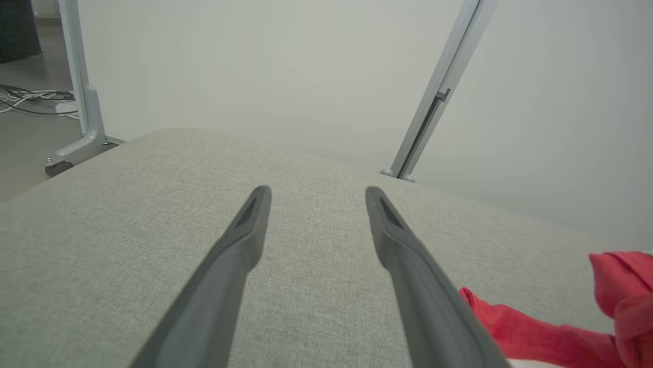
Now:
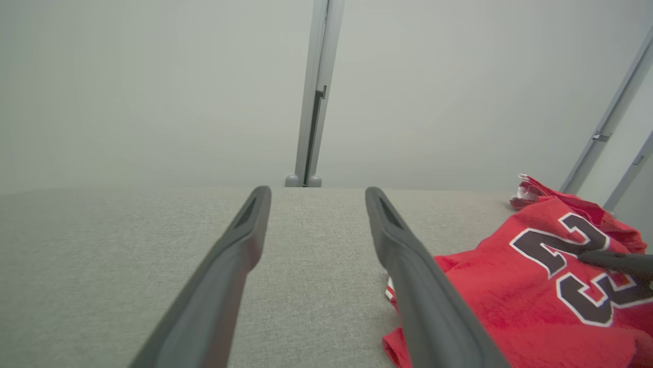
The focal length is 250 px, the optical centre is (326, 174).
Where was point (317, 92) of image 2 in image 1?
[438, 94]
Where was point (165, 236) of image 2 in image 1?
[312, 191]
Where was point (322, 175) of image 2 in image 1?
[417, 175]
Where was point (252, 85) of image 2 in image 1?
[378, 76]
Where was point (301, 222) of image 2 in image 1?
[422, 212]
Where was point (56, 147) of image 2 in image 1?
[204, 100]
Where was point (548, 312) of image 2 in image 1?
out of view
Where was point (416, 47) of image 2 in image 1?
[561, 65]
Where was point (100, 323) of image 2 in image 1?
[279, 242]
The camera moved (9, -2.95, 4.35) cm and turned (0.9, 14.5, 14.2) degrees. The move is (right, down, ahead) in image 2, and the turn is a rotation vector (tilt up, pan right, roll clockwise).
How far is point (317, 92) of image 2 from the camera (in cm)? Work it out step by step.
Match in image 1: (438, 94)
Lens distortion: small
With the camera's turn undone = (438, 94) rotated by (-0.9, -14.5, -14.2) degrees = (348, 88)
Parallax in x = 348 - 317 = 31 px
Pixels from centre = 348 - 326 = 22 px
Depth = (focal length · move right - pixels from centre · move ahead) / parallax = (250 · 9 - 22 · 4.35) / 31 = (2250 - 95.7) / 31 = 2154.3 / 31 = 69.5 cm
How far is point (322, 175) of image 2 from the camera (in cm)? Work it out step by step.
Match in image 1: (417, 175)
Lens distortion: small
With the camera's turn undone = (417, 175) rotated by (-0.9, -14.5, -14.2) degrees = (349, 165)
Parallax in x = 349 - 322 = 27 px
Pixels from centre = 349 - 326 = 23 px
Depth = (focal length · move right - pixels from centre · move ahead) / parallax = (250 · 9 - 23 · 4.35) / 27 = (2250 - 100.05) / 27 = 2149.95 / 27 = 79.6 cm
